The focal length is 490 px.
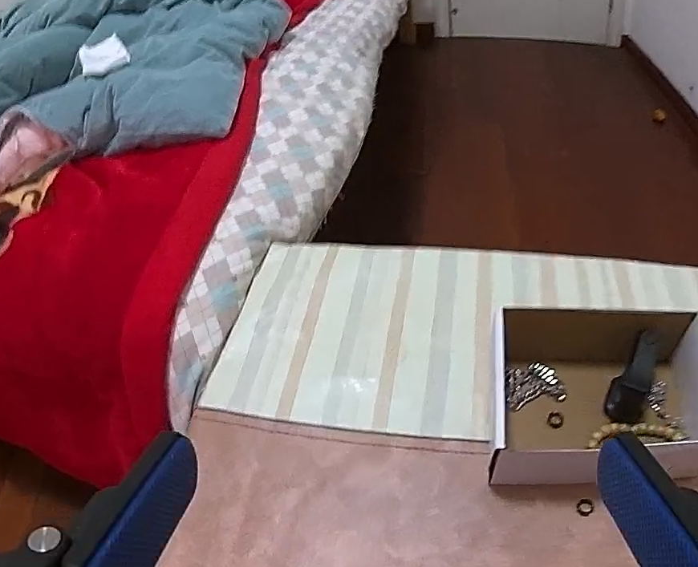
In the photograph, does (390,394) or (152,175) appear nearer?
(390,394)

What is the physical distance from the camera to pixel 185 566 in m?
0.321

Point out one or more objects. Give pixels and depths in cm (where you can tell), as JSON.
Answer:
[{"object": "beige bead bracelet", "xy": [636, 431]}, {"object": "bed", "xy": [71, 197], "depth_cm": 60.3}, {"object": "small ring", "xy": [553, 419]}, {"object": "black watch", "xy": [632, 378], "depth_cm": 32.8}]

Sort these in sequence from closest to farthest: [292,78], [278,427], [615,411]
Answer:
[615,411] < [278,427] < [292,78]

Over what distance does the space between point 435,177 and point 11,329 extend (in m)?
1.144

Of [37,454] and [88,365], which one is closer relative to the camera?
[88,365]

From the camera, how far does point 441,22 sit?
212.0 cm

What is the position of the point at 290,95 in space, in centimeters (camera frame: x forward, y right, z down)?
(75.6, -9.8, -30.5)

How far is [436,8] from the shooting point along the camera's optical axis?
207.0cm

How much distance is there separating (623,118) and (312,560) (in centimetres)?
176.2

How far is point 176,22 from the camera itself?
0.845 meters

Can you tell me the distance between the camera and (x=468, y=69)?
1.871 meters

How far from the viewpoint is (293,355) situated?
447mm

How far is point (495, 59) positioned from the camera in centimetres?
193.2

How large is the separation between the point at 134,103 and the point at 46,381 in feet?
1.381

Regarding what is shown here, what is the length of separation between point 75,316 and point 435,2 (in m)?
2.208

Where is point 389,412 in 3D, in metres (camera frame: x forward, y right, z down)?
(0.396, 0.033, 0.107)

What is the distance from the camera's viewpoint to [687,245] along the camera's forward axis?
105.9 centimetres
